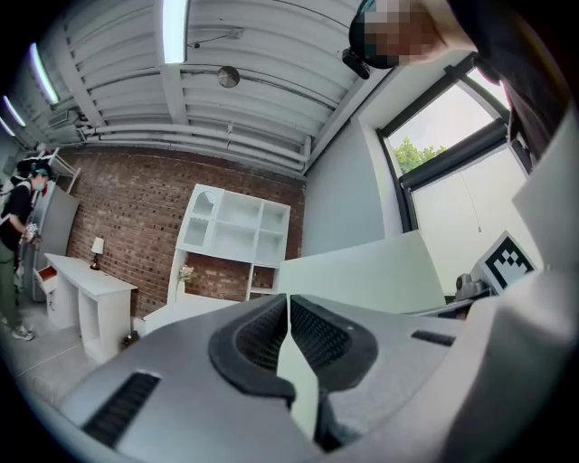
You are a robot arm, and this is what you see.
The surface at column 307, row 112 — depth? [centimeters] About 133.7cm.
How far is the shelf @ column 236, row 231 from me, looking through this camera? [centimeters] About 143.1cm.
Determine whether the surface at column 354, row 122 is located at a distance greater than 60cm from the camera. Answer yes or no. Yes.
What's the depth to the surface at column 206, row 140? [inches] About 53.0in.
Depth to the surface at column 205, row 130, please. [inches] About 47.4in.
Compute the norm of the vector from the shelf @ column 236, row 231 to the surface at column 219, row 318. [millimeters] About 1467mm.
